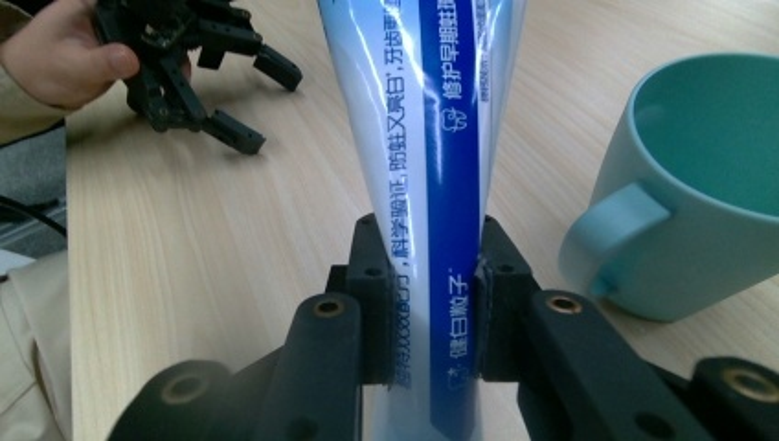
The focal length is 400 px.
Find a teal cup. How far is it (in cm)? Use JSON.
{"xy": [671, 241], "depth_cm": 14.2}
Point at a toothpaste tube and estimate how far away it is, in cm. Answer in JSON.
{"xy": [419, 52], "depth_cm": 7.5}
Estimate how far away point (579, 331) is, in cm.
6.4
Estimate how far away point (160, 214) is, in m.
0.29
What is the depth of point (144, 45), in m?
0.27
